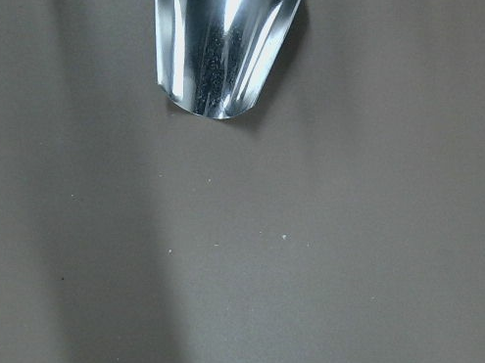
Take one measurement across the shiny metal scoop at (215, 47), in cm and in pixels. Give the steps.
Physical size ≈ 8.3 cm
Endpoints: (156, 47), (280, 47)
Size in pixels = 280 - 156 = 124 px
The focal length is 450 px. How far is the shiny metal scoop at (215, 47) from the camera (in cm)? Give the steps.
Depth = focal length · physical size / size in pixels = 450 · 8.3 / 124 = 30.1 cm
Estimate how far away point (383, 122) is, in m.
0.325
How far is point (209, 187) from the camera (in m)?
0.331
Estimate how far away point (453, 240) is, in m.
0.334
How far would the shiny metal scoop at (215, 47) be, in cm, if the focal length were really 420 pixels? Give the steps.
Depth = focal length · physical size / size in pixels = 420 · 8.3 / 124 = 28.1 cm
